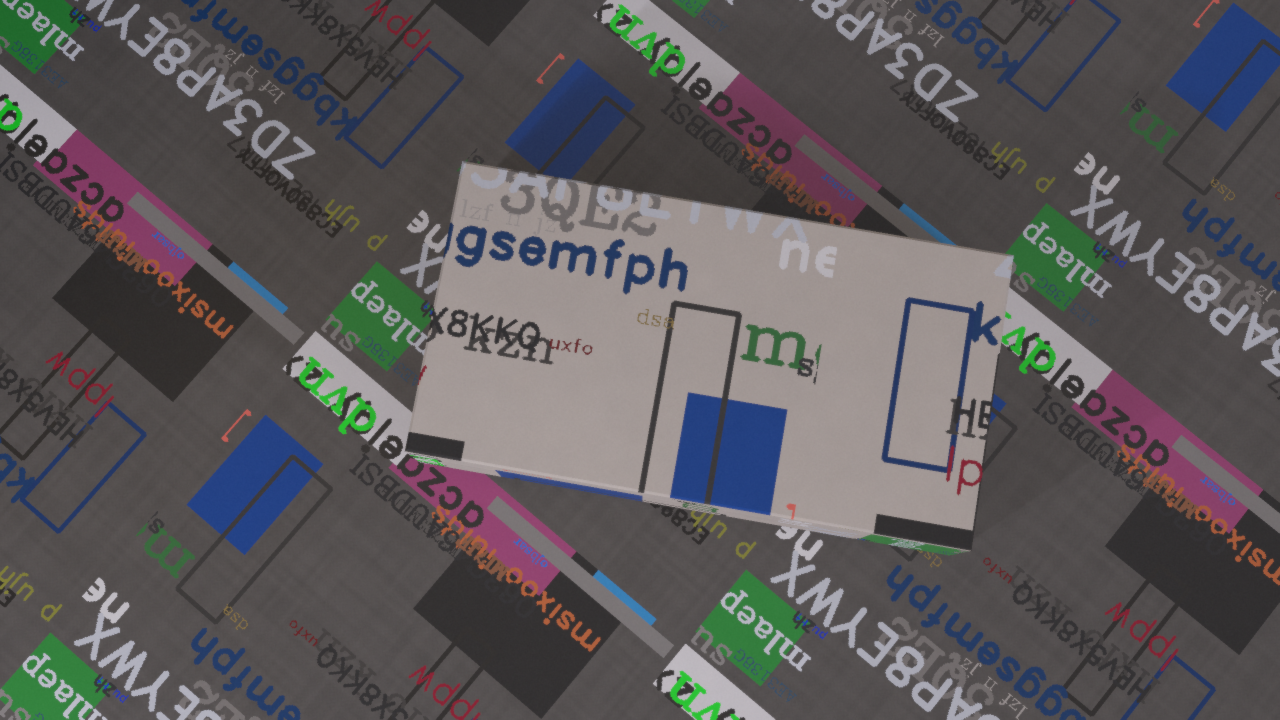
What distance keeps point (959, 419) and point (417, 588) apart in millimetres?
178

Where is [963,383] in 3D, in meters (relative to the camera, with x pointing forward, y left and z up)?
(0.498, -0.098, -0.007)

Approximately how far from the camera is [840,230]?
50.6 centimetres

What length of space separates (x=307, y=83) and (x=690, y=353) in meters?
0.16

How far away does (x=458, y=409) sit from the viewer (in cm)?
49.7

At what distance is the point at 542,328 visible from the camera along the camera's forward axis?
0.50m

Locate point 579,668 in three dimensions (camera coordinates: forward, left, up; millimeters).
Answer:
(521, 19, -98)

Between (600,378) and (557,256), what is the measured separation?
0.04 meters

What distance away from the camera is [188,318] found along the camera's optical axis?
21.21 inches

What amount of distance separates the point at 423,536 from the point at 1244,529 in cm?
26.3

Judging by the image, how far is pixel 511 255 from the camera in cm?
50.4

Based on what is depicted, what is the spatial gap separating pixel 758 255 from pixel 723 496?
0.245 feet

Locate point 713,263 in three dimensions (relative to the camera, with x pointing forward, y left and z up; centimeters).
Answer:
(50.4, -2.3, 3.0)

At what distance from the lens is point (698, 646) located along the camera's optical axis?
52.3 cm

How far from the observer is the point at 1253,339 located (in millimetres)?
538

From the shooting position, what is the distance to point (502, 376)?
499 millimetres

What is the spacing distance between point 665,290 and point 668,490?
0.06 meters

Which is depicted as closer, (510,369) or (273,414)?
(510,369)

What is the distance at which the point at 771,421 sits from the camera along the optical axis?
0.50 metres
